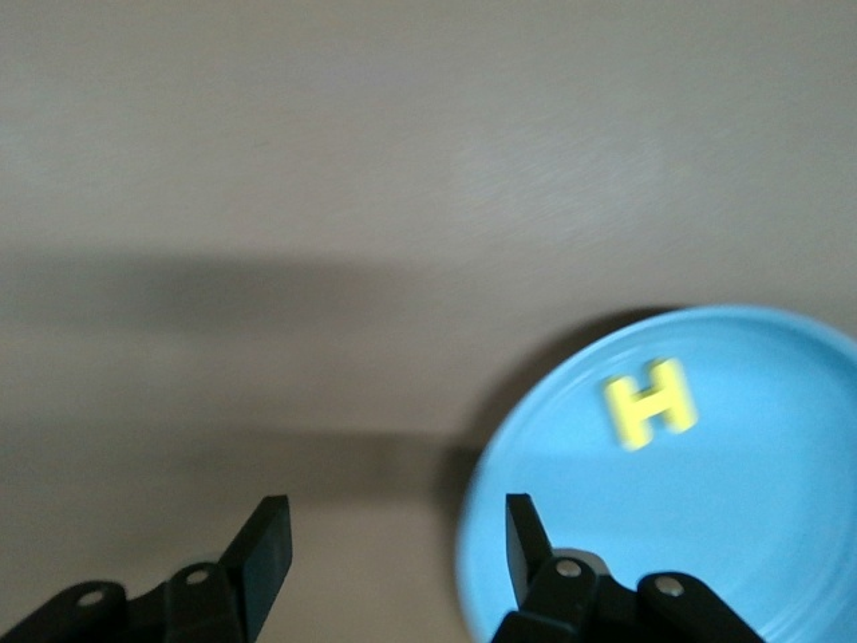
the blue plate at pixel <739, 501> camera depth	9.1 in.
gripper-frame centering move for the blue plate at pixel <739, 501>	Right 5.9 in, down 1.1 in.
